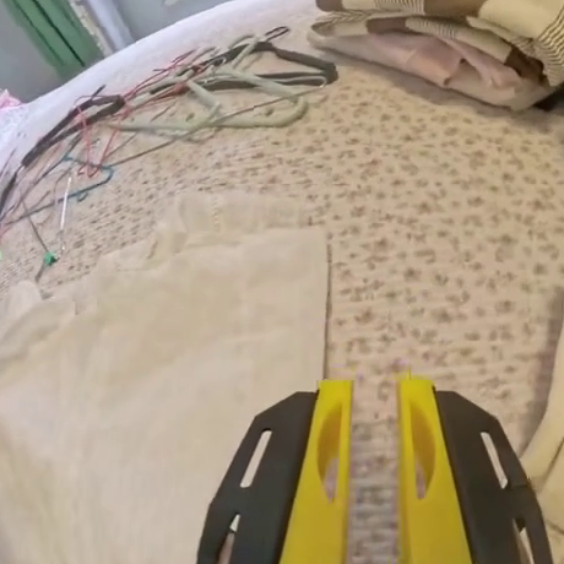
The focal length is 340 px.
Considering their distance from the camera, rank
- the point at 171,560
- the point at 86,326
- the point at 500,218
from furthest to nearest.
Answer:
the point at 86,326 > the point at 500,218 > the point at 171,560

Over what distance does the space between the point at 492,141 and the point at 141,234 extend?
18.48 inches

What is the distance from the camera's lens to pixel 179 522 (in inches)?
9.99

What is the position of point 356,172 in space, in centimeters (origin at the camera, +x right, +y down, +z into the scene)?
(8.1, -13.3, 40.5)

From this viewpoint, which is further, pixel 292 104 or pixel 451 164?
pixel 292 104

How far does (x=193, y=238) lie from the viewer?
0.434 metres

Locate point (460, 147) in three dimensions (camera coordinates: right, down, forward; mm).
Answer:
(201, -176, 376)

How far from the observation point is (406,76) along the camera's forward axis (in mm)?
480

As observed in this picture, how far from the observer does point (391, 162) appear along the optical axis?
1.300ft

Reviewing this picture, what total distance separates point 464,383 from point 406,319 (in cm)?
7.7

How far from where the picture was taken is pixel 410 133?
1.361ft

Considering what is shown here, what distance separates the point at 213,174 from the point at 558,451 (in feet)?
1.638

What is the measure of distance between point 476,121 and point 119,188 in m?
0.556

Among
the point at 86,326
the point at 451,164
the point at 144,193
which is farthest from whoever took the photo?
the point at 144,193

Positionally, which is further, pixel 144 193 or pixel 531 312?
pixel 144 193

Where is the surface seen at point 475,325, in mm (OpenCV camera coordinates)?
(164, 31, 262)

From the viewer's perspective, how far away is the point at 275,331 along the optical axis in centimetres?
32.6

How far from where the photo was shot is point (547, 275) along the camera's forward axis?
262mm

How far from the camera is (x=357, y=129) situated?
44.6 centimetres

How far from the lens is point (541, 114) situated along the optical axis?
0.371 meters

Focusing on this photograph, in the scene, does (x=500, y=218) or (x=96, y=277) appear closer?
(x=500, y=218)

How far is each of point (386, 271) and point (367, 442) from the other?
0.161 m

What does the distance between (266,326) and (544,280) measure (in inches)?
10.65
